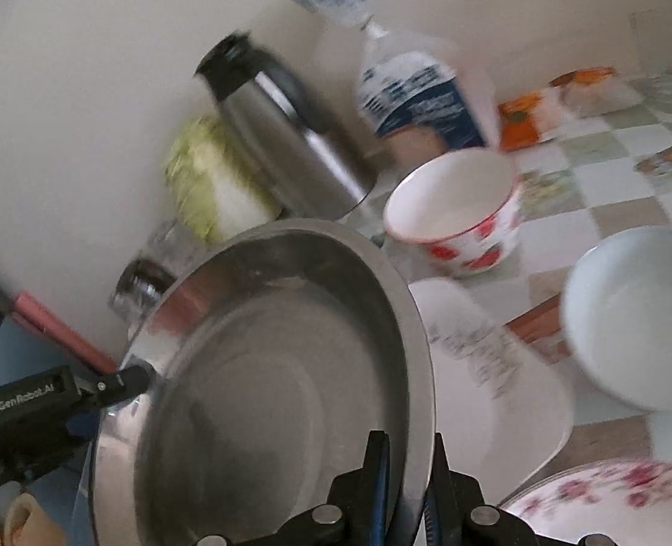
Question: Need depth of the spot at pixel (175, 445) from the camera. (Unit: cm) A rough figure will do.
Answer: Approx. 21 centimeters

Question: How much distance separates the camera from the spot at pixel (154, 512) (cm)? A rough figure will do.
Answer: Approx. 19 centimeters

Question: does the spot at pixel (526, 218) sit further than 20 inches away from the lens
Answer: No

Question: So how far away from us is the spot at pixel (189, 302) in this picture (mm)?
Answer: Approx. 236 millimeters

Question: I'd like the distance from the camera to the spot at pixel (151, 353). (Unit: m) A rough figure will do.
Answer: Approx. 0.24 meters

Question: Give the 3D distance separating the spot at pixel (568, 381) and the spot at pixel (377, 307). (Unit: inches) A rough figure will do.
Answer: Approx. 6 inches

